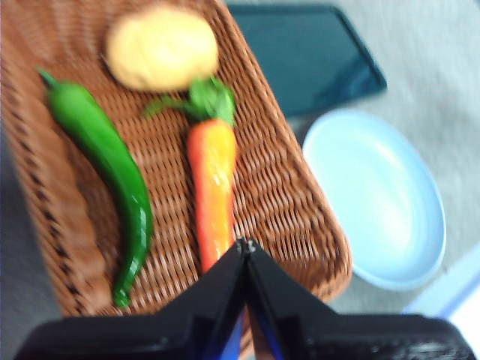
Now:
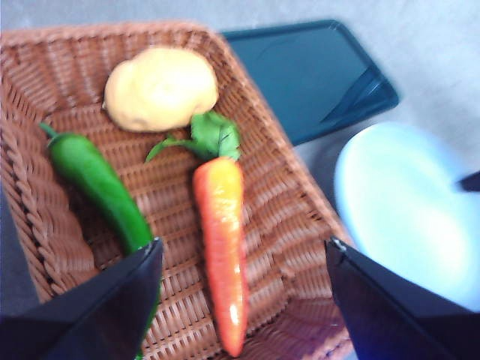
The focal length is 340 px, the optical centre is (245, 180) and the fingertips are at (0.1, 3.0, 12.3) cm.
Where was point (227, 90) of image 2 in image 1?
[228, 58]
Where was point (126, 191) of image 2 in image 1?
[124, 145]
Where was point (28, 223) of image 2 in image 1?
[29, 161]
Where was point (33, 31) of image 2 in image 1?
out of view
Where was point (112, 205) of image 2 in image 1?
[110, 157]
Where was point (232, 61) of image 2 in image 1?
[235, 29]
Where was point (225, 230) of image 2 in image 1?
[217, 190]
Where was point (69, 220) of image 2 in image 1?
[65, 167]
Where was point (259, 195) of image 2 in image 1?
[250, 162]
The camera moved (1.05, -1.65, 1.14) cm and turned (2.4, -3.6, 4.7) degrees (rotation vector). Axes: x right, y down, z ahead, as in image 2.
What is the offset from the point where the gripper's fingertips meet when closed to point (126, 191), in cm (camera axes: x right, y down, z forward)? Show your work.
Same point in image 1: (124, 145)
Lens distortion: small
Without the rotation = (124, 145) rotated by (-2.4, 3.6, -4.7) degrees = (146, 169)
Shift in y = 169 - 191 = -22 px
Pixels from centre = 169 - 180 = -11 px
Depth = (focal length * move down - pixels from centre * move ahead) / shift = (340 * (-1.65) - (-11) * 1.14) / (-22) = (-561 - (-12.54)) / (-22) = -548.46 / (-22) = 24.9 cm
Right of the camera = (x - centre x) * depth / focal length = (126 - 245) * 24.9 / 340 = -8.7 cm
Down from the camera = (y - centre y) * depth / focal length = (191 - 180) * 24.9 / 340 = 0.8 cm
Offset = (right, down, depth) - fingertips = (-8.7, 0.8, 24.9) - (0.1, 3.0, 12.3) = (-8.8, -2.2, 12.6) cm
Between the fingers? no
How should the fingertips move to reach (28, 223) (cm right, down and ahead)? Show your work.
Same point in image 1: (29, 161)
Lens distortion: small
Without the rotation = (29, 161) rotated by (-2.4, 3.6, -4.7) degrees = (58, 192)
Shift in y = 192 - 223 = -31 px
Pixels from centre = 192 - 180 = 12 px
Depth = (focal length * move down - pixels from centre * move ahead) / shift = (340 * (-1.65) - 12 * 1.14) / (-31) = (-561 - 13.68) / (-31) = -574.68 / (-31) = 18.5 cm
Right of the camera = (x - centre x) * depth / focal length = (28 - 245) * 18.5 / 340 = -11.8 cm
Down from the camera = (y - centre y) * depth / focal length = (223 - 180) * 18.5 / 340 = 2.3 cm
Offset = (right, down, depth) - fingertips = (-11.8, 2.3, 18.5) - (0.1, 3.0, 12.3) = (-11.9, -0.7, 6.2) cm
Between the fingers? no
